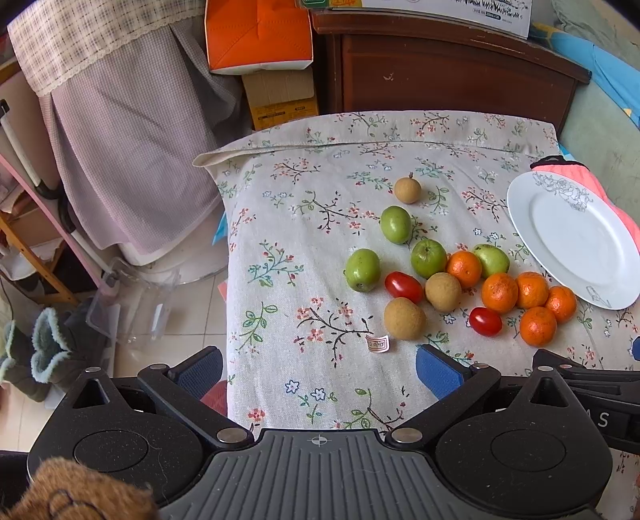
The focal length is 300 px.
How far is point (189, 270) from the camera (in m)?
0.616
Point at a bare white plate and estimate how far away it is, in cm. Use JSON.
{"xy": [563, 223], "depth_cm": 25.4}
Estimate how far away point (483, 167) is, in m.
0.325
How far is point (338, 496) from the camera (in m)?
0.042
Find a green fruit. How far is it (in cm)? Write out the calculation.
Pixel: (363, 264)
Opposite edges: (362, 249), (362, 291)
Size in the image = 291 - 249 = 42 px
Physical size ≈ 3.2 cm
Depth = focal length * physical size / size in the image = 300 * 3.2 / 42 = 22.9 cm
